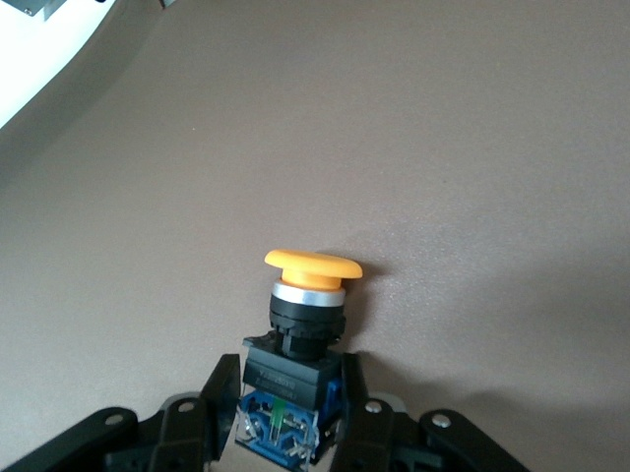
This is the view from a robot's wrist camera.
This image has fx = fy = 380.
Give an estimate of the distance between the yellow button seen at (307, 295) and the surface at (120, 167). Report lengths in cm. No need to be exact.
around 19 cm
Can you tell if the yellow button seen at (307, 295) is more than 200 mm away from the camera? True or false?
false
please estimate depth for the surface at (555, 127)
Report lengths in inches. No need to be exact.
around 5 in
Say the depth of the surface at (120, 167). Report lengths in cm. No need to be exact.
around 26 cm
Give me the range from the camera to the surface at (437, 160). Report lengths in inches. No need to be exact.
around 6 in
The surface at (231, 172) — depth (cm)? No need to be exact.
around 21 cm
